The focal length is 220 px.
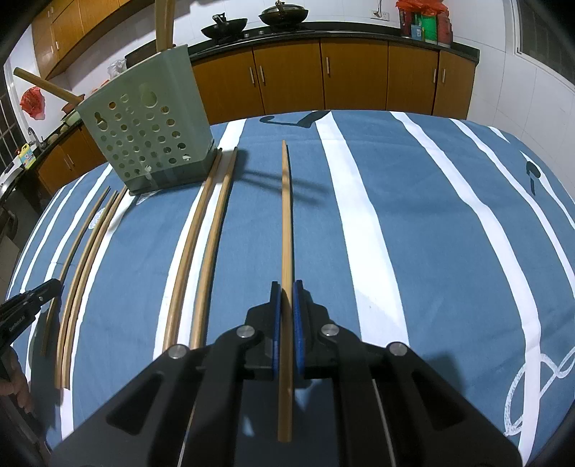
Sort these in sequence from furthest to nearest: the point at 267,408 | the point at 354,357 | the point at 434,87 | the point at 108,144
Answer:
the point at 434,87 → the point at 108,144 → the point at 267,408 → the point at 354,357

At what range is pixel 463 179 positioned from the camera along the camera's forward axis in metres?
0.18

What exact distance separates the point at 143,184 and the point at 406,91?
5.035 ft

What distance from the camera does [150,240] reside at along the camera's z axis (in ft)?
0.58

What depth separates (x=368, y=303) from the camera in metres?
0.12

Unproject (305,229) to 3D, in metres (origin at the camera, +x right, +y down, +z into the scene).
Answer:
(0.014, -0.004, 0.162)

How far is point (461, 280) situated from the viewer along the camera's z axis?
0.379 ft

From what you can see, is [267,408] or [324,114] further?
[324,114]

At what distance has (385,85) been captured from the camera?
1.05 meters

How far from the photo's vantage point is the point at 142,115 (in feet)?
0.50

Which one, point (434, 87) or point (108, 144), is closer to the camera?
point (108, 144)

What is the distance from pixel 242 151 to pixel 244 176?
5.5cm

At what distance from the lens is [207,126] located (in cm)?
21.2

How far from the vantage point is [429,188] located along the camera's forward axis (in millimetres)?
175

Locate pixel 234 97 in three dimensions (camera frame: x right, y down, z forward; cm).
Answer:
(-31.5, -83.4, 113.0)

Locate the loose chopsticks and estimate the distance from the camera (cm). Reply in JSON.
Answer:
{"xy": [212, 246], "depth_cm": 15.9}

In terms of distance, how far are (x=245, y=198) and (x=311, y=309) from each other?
0.418 ft

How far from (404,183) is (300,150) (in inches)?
4.60
